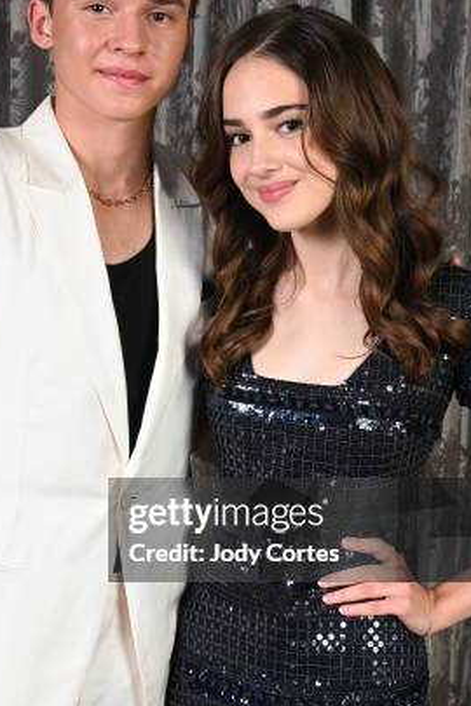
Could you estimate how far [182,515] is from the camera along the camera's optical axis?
69.3 inches

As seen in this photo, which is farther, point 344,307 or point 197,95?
point 197,95

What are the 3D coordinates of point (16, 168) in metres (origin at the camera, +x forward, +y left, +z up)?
(1.64, 0.30, 0.26)

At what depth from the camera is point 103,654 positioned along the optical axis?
1687mm

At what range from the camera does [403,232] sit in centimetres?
177

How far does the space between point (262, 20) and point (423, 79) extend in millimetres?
991

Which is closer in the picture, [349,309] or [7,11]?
[349,309]

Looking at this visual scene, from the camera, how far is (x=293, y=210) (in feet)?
5.54

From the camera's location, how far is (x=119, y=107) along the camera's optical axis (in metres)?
1.68

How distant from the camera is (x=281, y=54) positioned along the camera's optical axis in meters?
1.69

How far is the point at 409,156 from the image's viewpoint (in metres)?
1.78

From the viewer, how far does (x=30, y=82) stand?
2633mm

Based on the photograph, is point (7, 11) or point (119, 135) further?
point (7, 11)

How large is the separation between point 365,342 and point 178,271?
0.99 ft

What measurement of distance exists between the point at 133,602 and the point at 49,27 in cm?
86

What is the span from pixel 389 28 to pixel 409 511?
46.7 inches

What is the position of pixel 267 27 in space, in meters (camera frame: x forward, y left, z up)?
(1.72, -0.05, 0.47)

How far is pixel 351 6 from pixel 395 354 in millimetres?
1242

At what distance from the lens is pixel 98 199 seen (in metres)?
1.78

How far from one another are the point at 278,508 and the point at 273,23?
0.70 meters

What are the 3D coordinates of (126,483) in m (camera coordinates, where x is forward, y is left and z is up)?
(1.64, 0.15, -0.18)
